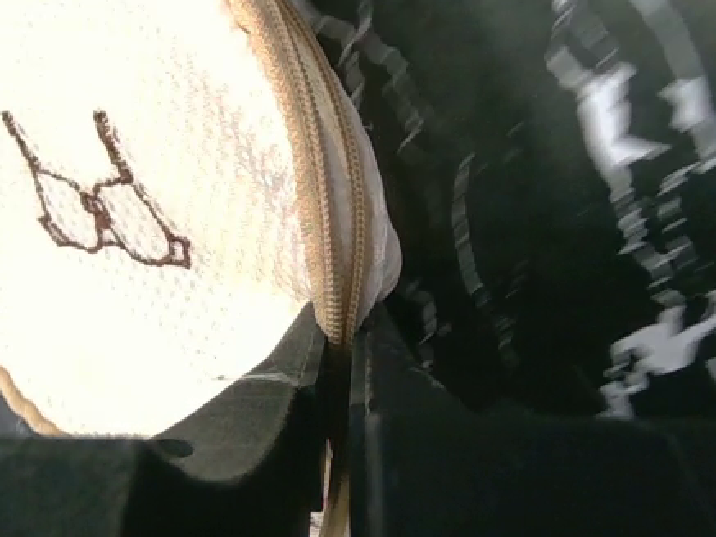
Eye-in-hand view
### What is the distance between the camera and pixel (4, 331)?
20.5 cm

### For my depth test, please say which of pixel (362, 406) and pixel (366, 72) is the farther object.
pixel (366, 72)

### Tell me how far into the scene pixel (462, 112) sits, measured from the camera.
12.7 cm

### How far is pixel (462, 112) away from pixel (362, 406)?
6.1 cm

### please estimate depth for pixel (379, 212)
13.3 cm

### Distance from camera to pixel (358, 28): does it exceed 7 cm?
yes

